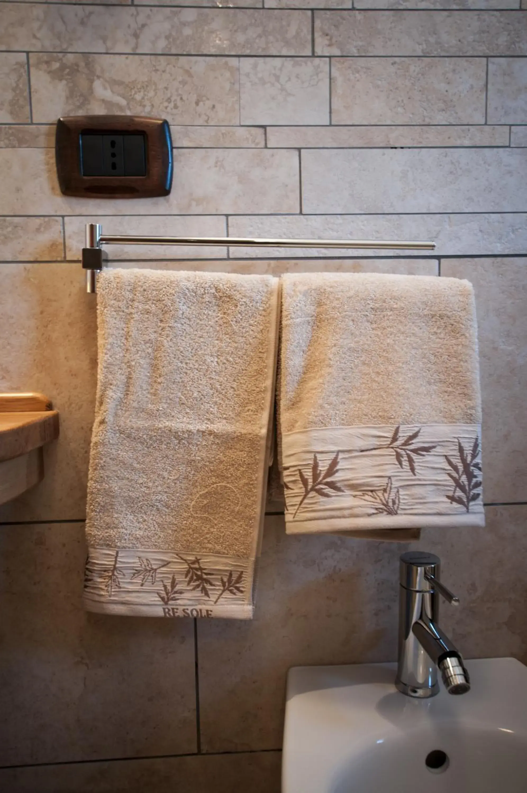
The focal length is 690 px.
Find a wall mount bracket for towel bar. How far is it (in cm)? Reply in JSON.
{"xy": [101, 239], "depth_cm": 68.9}
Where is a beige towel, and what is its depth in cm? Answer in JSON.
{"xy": [179, 441], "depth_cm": 67.6}
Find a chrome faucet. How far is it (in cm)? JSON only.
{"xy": [425, 632], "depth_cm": 68.3}
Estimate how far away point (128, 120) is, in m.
0.708
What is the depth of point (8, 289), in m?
0.727
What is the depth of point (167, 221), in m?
0.731
